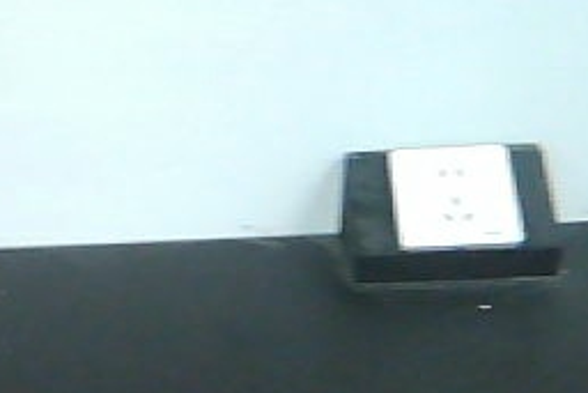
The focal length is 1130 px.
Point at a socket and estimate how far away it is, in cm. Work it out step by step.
Position in the image: (455, 196)
Edge pixels: (390, 200), (517, 194)
Apparent size = sqrt((517 - 390)^2 + (200 - 194)^2) = 127 px
Actual size: about 9.2 cm
Distance = focal length * actual size / apparent size = 1130 * 9.2 / 127 = 81.9 cm
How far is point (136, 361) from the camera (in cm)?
75.2
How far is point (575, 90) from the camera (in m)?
0.850
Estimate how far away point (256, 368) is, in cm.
74.0
